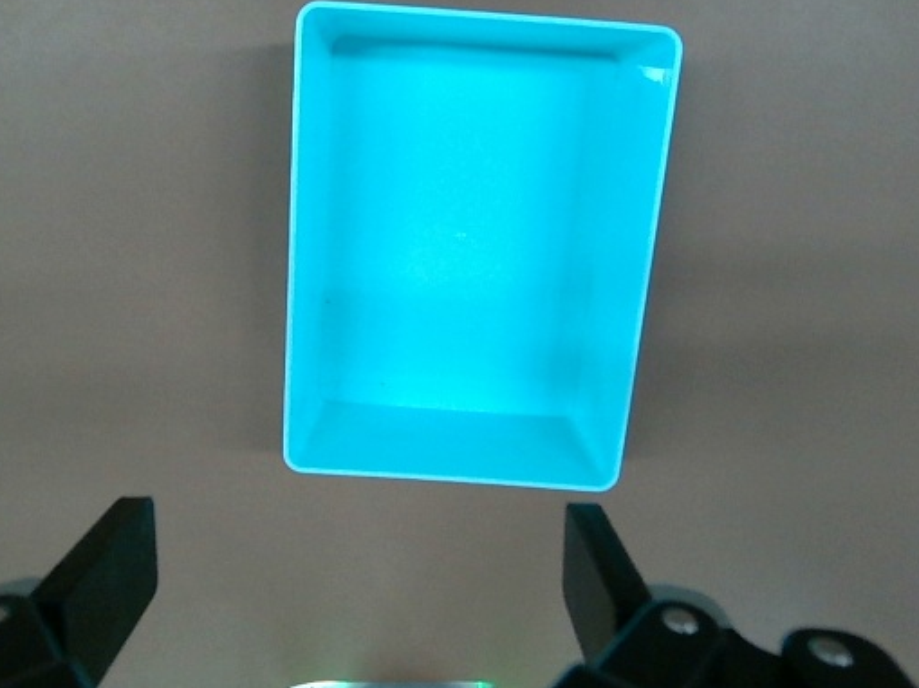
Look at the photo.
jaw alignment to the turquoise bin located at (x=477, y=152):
6.4 cm to the right and 10.0 cm up
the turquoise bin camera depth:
53.4 cm
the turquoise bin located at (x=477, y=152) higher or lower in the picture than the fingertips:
higher
